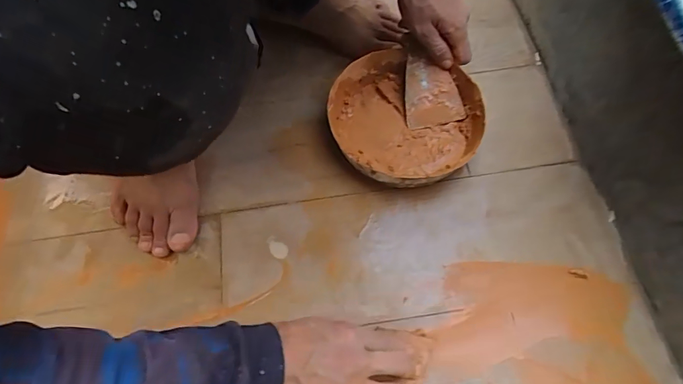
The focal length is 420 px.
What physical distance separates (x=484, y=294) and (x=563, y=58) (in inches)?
12.17

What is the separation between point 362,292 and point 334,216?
0.305 ft

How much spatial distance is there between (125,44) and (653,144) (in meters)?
0.441

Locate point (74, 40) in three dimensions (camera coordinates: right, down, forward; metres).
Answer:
(-0.075, -0.042, 0.117)

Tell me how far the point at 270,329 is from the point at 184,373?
0.263 feet

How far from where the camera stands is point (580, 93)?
49.1 cm

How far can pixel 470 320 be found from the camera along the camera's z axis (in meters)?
0.435

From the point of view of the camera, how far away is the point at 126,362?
0.889 feet

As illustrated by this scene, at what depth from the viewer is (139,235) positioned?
0.475m

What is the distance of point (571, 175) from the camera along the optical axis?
0.492 metres

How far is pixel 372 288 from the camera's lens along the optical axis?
45.8 centimetres

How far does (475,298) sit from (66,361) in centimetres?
36.4

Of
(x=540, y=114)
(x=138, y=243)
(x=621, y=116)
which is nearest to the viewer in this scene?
(x=621, y=116)

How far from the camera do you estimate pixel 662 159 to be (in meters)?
0.382

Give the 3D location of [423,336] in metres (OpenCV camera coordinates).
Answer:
(0.084, 0.148, 0.429)

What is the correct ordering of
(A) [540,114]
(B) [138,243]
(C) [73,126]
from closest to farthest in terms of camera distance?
1. (C) [73,126]
2. (B) [138,243]
3. (A) [540,114]

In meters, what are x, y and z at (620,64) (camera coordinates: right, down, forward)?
(0.278, -0.127, 0.416)

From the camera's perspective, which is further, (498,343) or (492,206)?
(492,206)

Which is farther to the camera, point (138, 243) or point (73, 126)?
point (138, 243)

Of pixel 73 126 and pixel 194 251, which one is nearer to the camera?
pixel 73 126

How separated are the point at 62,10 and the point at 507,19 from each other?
2.024 feet

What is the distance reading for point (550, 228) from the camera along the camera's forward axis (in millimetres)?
464

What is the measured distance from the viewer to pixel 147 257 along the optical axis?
47.9 cm
